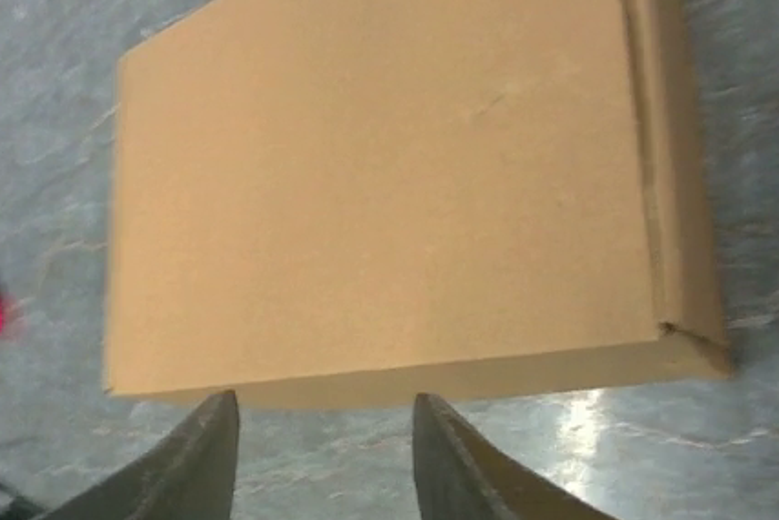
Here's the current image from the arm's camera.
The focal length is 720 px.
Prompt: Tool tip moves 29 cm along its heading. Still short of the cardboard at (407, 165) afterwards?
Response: no

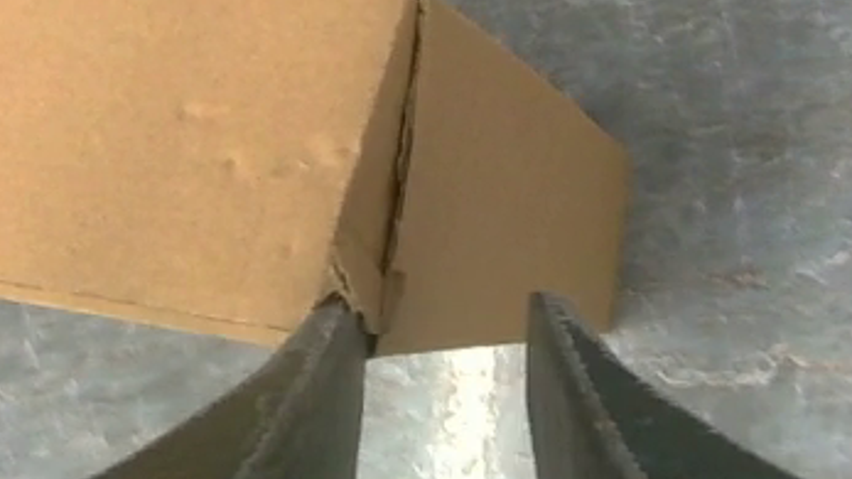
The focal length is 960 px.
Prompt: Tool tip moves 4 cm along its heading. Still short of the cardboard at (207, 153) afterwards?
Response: no

